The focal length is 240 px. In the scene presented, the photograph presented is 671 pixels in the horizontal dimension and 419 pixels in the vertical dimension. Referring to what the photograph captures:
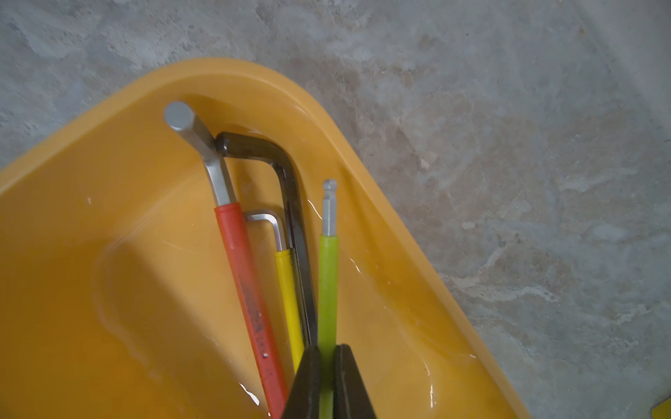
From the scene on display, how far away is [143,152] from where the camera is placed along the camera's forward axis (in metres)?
0.114

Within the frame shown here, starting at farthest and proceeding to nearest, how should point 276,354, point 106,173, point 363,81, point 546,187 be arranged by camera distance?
1. point 546,187
2. point 363,81
3. point 276,354
4. point 106,173

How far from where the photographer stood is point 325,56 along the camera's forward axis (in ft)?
0.548

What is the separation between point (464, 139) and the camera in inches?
7.19

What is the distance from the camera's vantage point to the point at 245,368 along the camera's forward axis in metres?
0.152

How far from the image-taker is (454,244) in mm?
181

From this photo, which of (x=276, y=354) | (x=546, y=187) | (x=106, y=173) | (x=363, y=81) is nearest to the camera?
(x=106, y=173)

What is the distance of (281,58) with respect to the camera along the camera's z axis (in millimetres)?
163

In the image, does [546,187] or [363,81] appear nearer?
[363,81]

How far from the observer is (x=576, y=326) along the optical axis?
0.647 feet

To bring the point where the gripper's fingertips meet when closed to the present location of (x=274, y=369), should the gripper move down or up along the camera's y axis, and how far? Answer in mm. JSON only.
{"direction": "down", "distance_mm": 34}

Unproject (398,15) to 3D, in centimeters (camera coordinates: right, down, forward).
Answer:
(5.4, -14.2, 17.5)

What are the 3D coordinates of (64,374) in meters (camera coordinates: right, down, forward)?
(-0.125, 0.069, 0.112)

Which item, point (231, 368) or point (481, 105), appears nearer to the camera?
point (231, 368)

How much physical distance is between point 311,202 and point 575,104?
0.237 meters

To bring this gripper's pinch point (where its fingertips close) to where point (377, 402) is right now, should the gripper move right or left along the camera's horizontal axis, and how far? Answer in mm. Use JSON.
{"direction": "right", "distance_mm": 35}

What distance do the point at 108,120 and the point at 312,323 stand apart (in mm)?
137

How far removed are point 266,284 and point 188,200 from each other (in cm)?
7.0

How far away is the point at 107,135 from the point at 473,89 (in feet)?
0.753

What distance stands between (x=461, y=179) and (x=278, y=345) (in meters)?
0.174

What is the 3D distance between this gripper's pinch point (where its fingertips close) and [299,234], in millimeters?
71

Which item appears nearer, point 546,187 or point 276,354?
point 276,354

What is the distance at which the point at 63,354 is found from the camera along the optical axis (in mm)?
114

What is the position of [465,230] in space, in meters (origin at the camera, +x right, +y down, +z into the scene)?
(0.108, 0.008, 0.182)

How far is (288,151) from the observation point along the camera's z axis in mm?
144

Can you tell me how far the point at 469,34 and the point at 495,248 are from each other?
15.7 centimetres

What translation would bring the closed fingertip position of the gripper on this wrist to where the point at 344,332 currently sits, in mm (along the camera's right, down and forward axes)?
(11, 21, 66)
